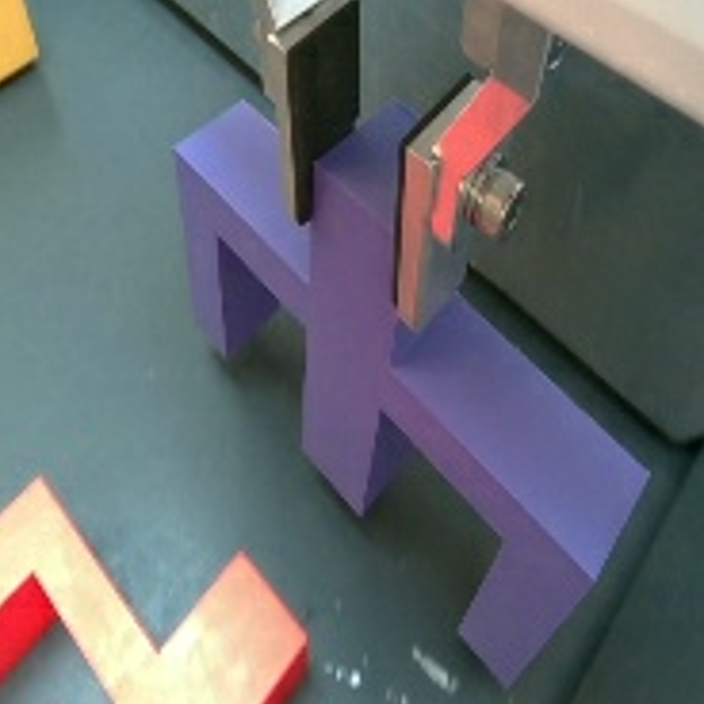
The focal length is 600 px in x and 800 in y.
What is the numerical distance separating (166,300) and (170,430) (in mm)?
52

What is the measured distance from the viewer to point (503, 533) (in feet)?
0.526

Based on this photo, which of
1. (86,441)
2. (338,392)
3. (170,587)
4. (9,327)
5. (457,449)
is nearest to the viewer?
(457,449)

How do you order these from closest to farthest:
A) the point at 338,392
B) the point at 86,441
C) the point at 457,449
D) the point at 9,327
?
1. the point at 457,449
2. the point at 338,392
3. the point at 86,441
4. the point at 9,327

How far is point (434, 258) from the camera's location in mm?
133

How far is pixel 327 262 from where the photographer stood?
0.545 ft

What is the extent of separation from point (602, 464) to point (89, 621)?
152 mm

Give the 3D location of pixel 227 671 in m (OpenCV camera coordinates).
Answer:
(-0.037, 0.071, 0.175)

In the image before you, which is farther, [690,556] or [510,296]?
[510,296]

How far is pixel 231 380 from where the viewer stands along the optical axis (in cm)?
25.5

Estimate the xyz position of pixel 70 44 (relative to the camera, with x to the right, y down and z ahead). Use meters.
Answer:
(-0.165, -0.136, 0.346)

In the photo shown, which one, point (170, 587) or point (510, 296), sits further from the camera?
point (510, 296)

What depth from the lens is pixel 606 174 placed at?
0.835 ft

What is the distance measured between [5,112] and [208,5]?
12.0 cm

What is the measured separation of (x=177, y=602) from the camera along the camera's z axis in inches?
8.34

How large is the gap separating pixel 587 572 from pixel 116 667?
13.3 cm

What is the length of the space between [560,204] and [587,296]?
0.032 meters

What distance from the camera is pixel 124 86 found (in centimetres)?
33.3

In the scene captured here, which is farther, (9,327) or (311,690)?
(9,327)

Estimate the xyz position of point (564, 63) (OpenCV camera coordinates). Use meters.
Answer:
(0.091, -0.093, 0.259)

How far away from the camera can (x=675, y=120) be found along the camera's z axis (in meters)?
0.242

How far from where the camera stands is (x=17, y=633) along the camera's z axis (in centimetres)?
19.0

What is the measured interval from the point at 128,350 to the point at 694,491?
236 millimetres
